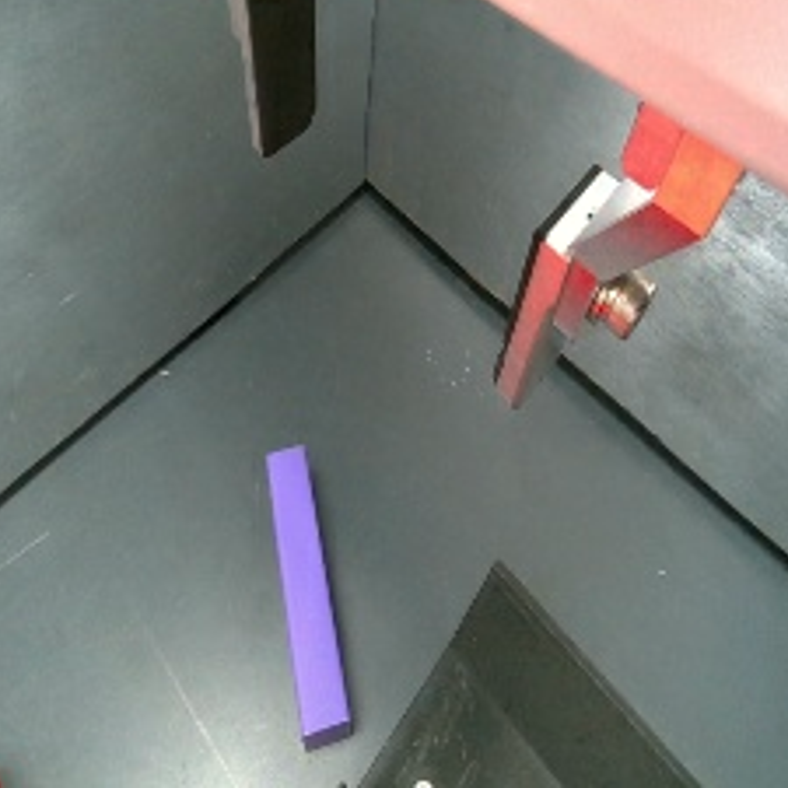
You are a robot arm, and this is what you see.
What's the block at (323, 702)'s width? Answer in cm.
1.9

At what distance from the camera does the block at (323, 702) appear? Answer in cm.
22.6

